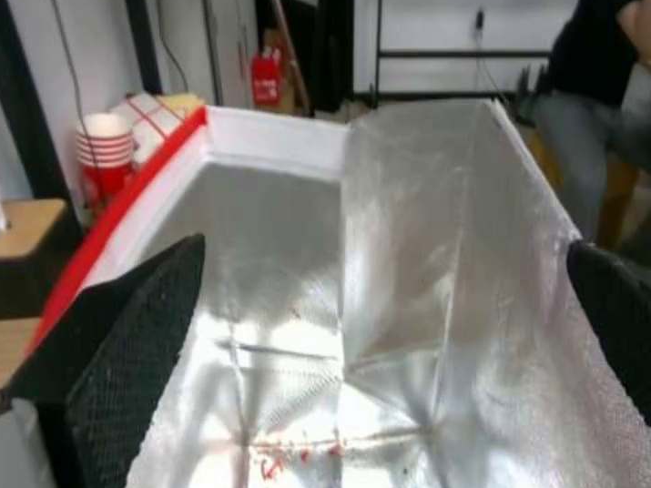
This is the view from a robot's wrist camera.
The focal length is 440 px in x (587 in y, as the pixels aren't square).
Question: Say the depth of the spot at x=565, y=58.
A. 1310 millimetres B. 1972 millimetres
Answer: A. 1310 millimetres

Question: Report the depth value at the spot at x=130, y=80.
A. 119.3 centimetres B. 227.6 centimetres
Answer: A. 119.3 centimetres

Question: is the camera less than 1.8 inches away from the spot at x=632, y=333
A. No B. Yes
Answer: A. No

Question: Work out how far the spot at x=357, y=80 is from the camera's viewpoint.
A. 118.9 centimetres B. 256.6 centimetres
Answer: B. 256.6 centimetres

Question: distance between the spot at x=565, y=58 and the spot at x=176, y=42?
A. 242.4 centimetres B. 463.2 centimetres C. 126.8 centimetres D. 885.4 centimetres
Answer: C. 126.8 centimetres

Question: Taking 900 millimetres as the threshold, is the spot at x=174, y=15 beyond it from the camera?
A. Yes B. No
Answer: A. Yes

